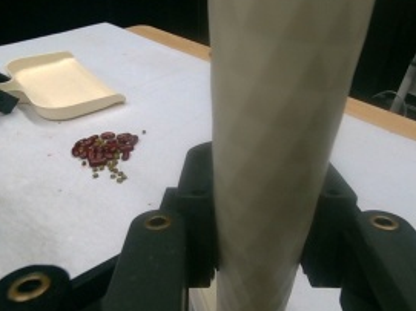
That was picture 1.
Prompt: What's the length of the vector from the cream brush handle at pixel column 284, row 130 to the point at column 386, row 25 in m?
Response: 1.774

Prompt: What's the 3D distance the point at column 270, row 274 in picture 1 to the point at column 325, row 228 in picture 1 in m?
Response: 0.017

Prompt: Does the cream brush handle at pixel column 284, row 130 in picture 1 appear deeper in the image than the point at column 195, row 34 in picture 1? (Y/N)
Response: N

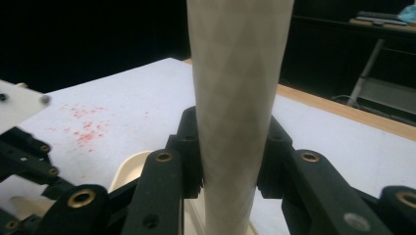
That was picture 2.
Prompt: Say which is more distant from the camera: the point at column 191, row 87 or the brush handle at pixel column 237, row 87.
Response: point at column 191, row 87

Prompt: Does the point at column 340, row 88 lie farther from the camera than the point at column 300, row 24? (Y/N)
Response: Y

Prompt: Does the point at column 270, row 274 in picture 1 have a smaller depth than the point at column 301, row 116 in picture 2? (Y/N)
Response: Y

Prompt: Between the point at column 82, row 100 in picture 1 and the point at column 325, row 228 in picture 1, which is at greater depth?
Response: point at column 82, row 100 in picture 1

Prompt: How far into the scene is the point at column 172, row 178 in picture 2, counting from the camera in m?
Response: 0.062

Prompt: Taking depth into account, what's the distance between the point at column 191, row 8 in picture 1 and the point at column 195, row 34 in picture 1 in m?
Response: 0.131

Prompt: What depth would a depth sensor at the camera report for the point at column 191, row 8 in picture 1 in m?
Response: 1.704

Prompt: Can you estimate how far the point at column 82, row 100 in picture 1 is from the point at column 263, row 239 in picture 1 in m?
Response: 0.421

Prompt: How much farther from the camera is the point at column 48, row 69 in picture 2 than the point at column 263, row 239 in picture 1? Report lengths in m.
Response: 0.820

